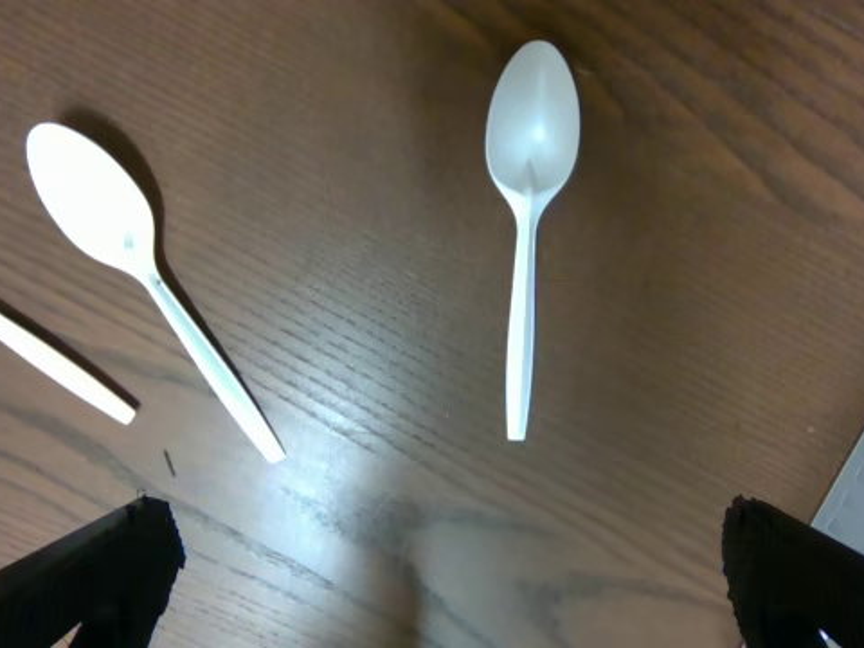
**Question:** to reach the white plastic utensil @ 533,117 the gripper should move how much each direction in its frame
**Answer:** right: 37 mm, then up: 44 mm, then forward: 176 mm

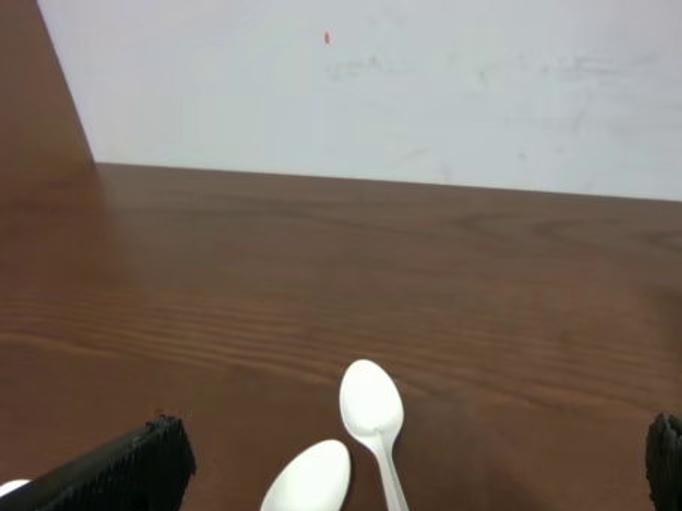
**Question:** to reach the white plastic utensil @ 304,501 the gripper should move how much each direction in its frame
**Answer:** left: 55 mm, then down: 146 mm, then forward: 103 mm

